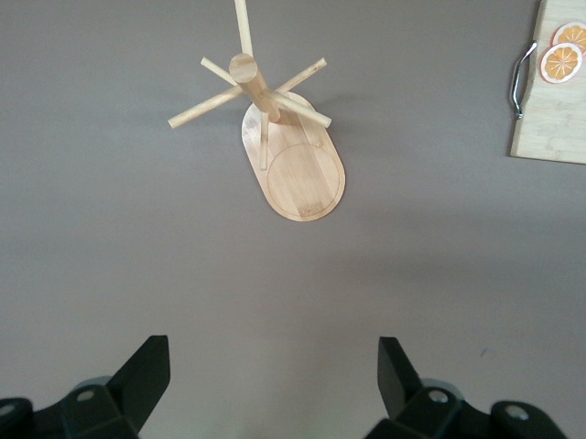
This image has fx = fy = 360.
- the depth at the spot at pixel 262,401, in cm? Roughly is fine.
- Its depth is about 67 cm.
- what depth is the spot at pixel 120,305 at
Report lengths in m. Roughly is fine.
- Roughly 0.64 m from the viewpoint.
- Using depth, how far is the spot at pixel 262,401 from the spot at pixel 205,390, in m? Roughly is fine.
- Close to 0.11 m.
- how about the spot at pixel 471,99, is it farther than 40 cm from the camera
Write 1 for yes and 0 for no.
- 1
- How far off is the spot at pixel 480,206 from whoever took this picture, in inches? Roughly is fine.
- Somewhere near 24 in.
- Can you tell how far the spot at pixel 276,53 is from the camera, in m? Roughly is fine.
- I'd estimate 0.57 m.
